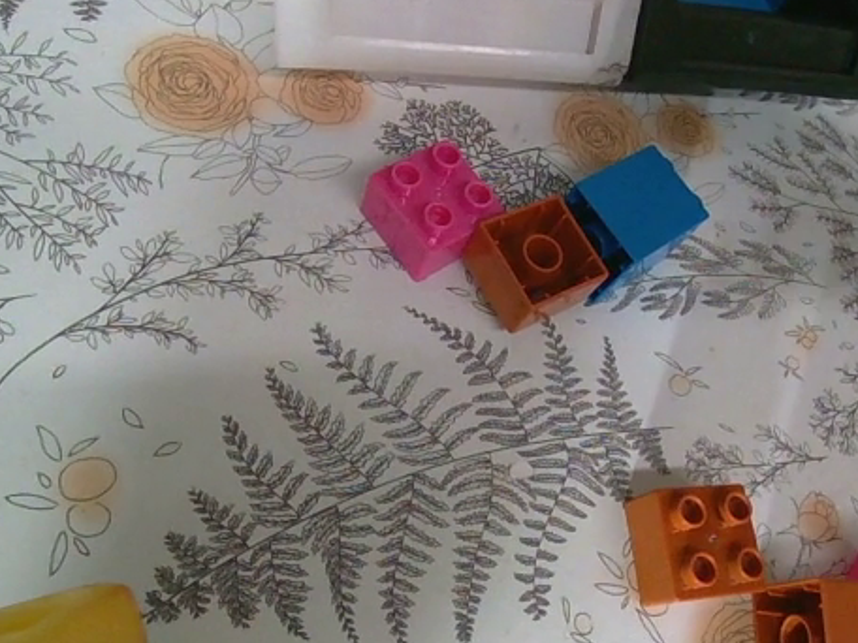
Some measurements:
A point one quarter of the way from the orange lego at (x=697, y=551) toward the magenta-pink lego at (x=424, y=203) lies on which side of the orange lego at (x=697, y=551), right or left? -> left
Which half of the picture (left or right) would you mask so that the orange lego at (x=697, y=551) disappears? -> right
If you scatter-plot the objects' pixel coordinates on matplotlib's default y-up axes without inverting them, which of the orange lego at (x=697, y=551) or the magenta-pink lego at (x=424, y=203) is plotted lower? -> the magenta-pink lego
